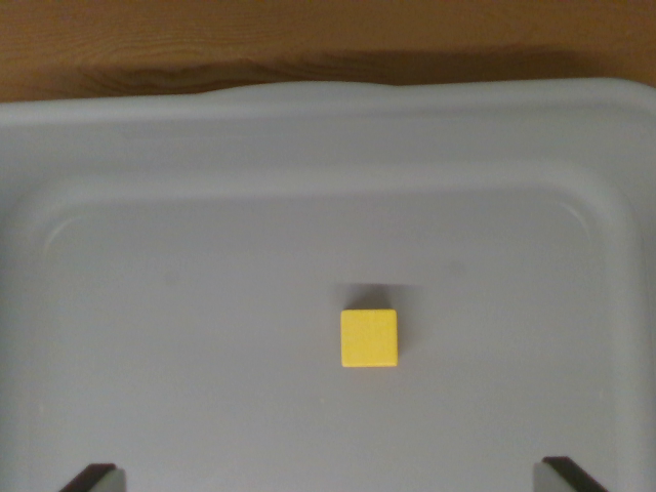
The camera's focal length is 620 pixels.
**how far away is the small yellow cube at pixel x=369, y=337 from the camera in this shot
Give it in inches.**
19.3 inches

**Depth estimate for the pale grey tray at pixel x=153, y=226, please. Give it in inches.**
21.5 inches

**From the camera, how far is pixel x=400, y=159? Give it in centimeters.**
53.9 centimeters

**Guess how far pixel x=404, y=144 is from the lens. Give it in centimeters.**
54.0 centimeters

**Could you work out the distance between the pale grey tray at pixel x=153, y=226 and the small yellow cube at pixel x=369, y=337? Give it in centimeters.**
21.3 centimeters

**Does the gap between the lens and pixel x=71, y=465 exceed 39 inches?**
No

